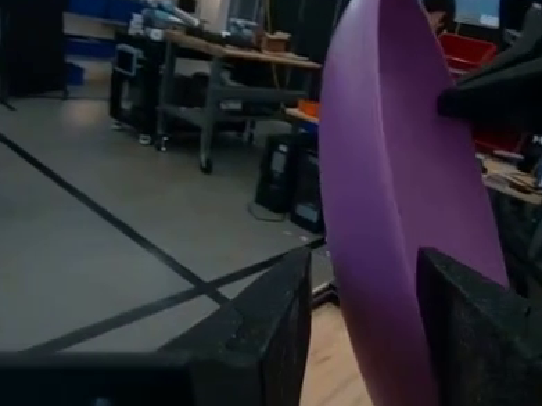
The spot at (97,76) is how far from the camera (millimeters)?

roughly 5937 mm

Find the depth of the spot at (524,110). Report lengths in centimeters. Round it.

roughly 23 cm

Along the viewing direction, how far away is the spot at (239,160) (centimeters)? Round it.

roughly 471 cm

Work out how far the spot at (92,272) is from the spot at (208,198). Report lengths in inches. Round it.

roughly 54 in

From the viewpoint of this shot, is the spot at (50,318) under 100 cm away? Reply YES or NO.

NO

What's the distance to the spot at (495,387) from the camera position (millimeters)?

roughly 65 mm

